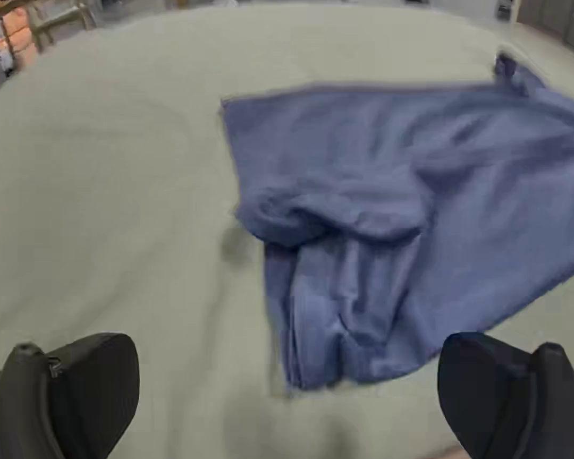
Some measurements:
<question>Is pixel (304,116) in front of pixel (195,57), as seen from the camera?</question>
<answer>Yep</answer>
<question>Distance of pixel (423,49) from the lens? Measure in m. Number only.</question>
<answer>0.488</answer>
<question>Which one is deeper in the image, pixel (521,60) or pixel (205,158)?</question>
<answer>pixel (521,60)</answer>
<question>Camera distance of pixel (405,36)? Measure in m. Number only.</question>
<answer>0.543</answer>
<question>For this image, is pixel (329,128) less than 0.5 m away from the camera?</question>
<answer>Yep</answer>
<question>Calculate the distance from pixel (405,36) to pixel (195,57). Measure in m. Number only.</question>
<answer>0.456</answer>
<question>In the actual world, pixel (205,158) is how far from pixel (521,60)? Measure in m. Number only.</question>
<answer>0.788</answer>
